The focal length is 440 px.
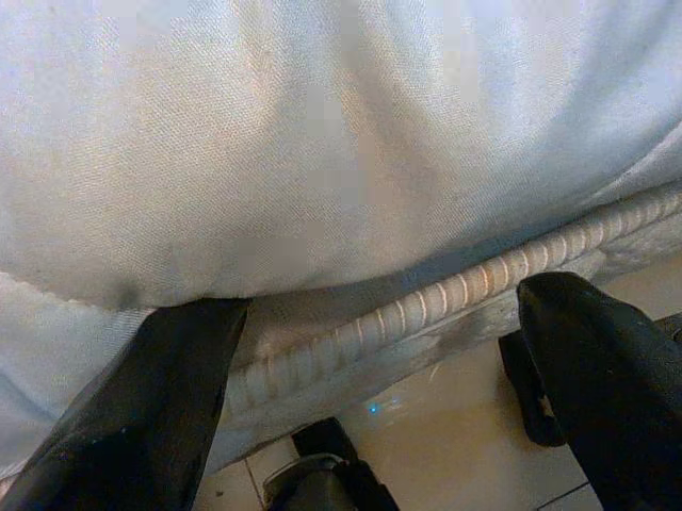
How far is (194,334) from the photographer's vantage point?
0.074 meters

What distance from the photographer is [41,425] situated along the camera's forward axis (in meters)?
0.098

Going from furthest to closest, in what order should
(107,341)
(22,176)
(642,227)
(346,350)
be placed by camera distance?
1. (642,227)
2. (346,350)
3. (107,341)
4. (22,176)

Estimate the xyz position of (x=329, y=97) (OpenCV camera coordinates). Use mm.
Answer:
(-2, -24, 66)

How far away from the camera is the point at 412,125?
0.237 feet

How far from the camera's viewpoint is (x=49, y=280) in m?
0.070

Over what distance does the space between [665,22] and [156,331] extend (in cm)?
10.8

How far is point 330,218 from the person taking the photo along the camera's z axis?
74mm

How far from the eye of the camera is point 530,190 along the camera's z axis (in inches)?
3.44

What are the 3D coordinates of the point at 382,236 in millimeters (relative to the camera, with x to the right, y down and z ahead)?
(7, -4, 82)

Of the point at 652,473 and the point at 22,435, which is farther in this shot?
the point at 22,435

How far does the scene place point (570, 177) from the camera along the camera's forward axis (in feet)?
0.302

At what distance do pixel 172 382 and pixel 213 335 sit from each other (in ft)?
0.043

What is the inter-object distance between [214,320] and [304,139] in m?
0.037

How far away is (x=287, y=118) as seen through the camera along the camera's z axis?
64 mm

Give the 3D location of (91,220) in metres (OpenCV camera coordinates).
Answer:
(-0.037, -0.005, 0.063)

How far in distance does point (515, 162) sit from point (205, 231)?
0.056 meters

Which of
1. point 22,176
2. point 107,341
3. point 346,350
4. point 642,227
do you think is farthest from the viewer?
point 642,227

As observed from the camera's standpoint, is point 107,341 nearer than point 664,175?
Yes

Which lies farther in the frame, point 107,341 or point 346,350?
point 346,350

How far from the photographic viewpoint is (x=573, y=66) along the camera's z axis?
0.256 feet

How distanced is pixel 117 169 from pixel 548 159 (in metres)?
0.075

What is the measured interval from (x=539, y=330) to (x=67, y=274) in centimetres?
8.9
